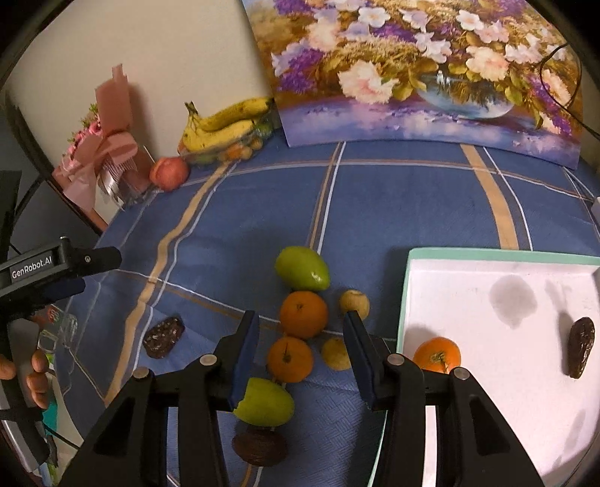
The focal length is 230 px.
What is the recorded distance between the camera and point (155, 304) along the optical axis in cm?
25.8

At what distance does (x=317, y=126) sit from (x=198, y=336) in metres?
0.345

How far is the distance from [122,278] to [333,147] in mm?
423

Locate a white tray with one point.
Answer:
[491, 390]

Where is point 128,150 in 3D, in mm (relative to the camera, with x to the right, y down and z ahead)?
(-334, -208, 321)

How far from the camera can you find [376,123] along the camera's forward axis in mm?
295

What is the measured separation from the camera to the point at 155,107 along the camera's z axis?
42.0 cm

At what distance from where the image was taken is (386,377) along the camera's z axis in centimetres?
7.0

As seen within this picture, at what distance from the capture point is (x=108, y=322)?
0.271 m

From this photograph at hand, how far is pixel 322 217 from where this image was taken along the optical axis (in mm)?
251

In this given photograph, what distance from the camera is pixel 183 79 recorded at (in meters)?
0.353

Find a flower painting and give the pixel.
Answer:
[420,67]

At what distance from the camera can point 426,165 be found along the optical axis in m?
0.250

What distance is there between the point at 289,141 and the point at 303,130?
0.033 m

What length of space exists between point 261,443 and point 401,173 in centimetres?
31.3

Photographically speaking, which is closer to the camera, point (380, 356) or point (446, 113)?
point (380, 356)

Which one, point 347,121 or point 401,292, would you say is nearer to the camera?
point 401,292

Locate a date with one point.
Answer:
[580,345]

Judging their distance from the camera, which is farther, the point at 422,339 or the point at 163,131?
the point at 163,131

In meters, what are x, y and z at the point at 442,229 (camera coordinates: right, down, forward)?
(0.142, -0.027, 0.195)
